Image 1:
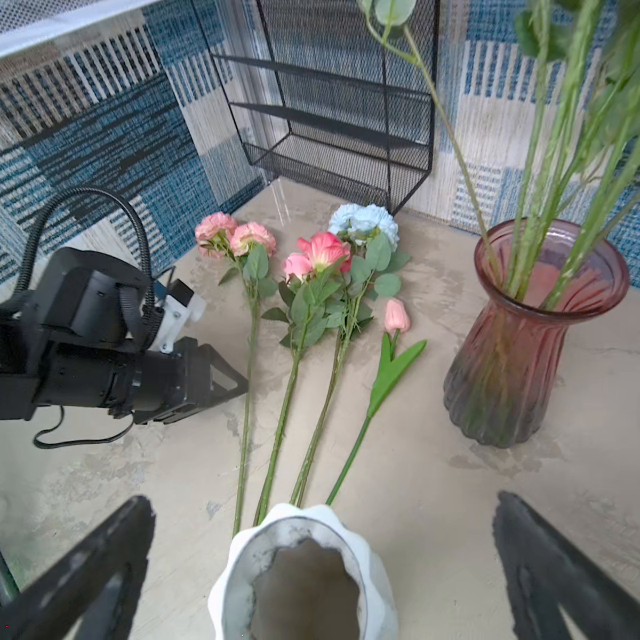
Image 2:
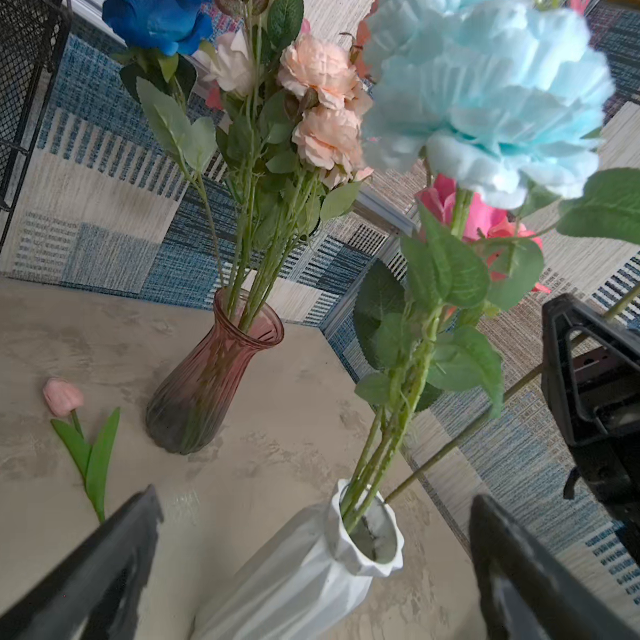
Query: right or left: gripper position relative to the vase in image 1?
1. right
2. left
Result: 2. left
